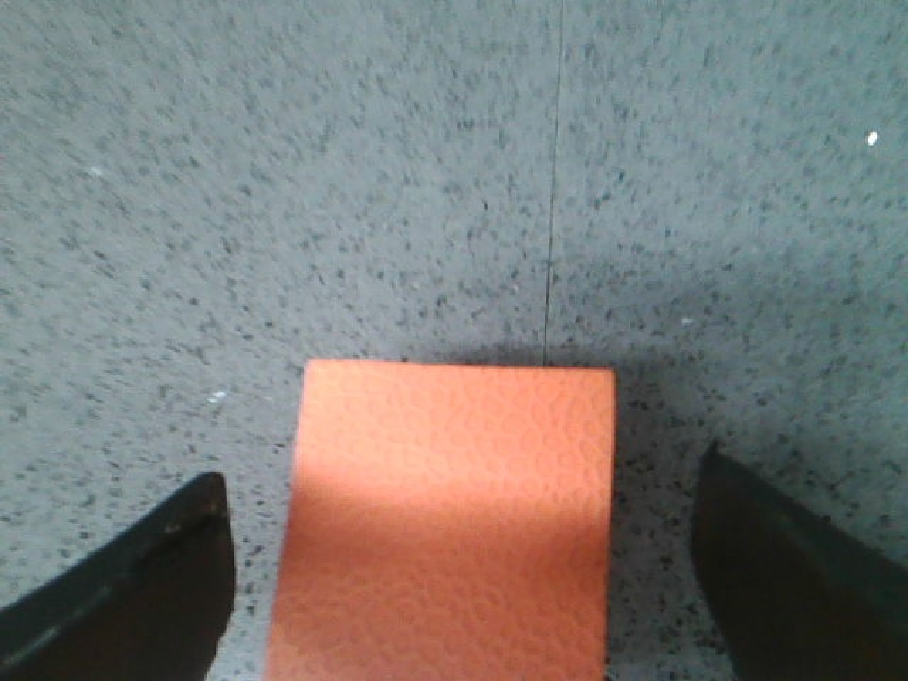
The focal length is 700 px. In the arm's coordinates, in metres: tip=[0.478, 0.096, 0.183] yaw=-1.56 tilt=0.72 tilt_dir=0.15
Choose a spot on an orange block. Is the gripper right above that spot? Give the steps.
Orange block: pixel (446, 546)
Where the gripper would land: (474, 520)
Gap right in the picture ~ -0.005 m
Gap up in the picture ~ -0.004 m
Picture right, in the arm's axes = (cos(yaw), sin(yaw)) = (cos(-1.56), sin(-1.56)) = (0.011, -1.000)
Picture up, in the arm's axes = (-sin(yaw), cos(yaw)) = (1.000, 0.011)
Move = gap right * picture right + gap up * picture up = -0.005 * (0.011, -1.000) + (-0.004) * (1.000, 0.011) = (-0.004, 0.005) m
Goal = tip + move = (0.478, 0.096) + (-0.004, 0.005) = (0.474, 0.101) m
Distance to move = sqrt((-0.004)**2 + 0.005**2) = 0.006 m
Lined up (within 0.02 m)? 0.006 < 0.02, so yes
